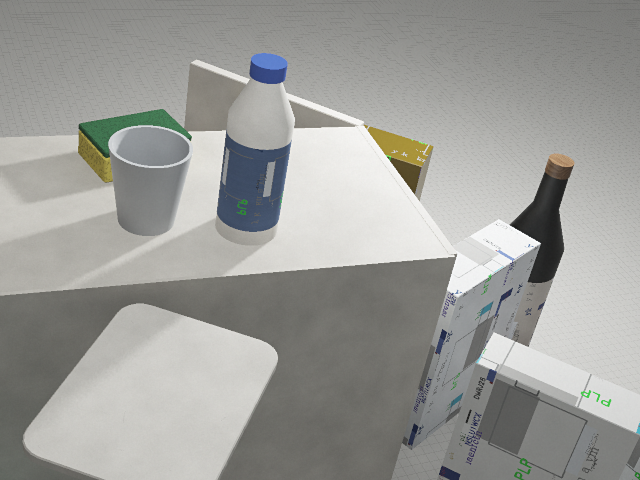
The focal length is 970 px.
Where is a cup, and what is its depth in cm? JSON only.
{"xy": [148, 186], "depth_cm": 81.0}
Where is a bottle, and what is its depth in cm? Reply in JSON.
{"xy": [256, 155], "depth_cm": 80.8}
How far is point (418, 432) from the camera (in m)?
1.116
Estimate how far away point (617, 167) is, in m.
1.795
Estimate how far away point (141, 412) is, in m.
0.697
